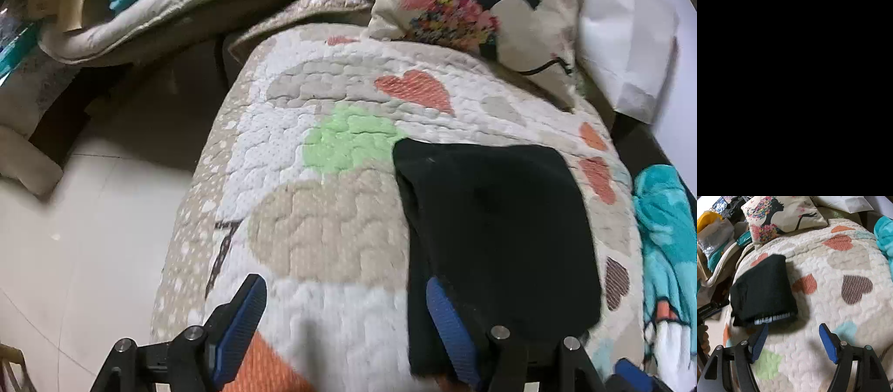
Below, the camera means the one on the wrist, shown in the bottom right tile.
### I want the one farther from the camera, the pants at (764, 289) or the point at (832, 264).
point at (832, 264)

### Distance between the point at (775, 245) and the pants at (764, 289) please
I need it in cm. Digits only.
27.9

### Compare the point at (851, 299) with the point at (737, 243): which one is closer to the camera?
point at (851, 299)

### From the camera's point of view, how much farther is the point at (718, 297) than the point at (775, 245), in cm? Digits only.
57.6

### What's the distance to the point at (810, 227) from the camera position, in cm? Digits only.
31.8

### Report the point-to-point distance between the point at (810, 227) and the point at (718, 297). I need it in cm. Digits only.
130.6

